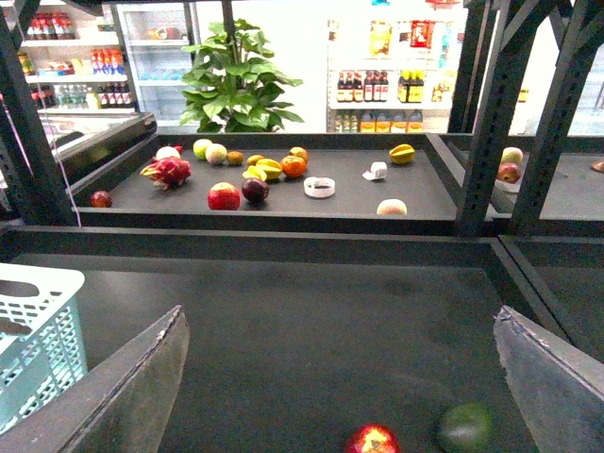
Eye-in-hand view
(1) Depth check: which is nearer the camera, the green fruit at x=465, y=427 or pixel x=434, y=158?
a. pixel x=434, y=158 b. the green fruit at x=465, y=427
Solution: b
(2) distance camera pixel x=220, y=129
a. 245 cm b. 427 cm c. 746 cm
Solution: a
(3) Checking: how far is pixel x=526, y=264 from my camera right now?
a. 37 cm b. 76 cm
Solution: b
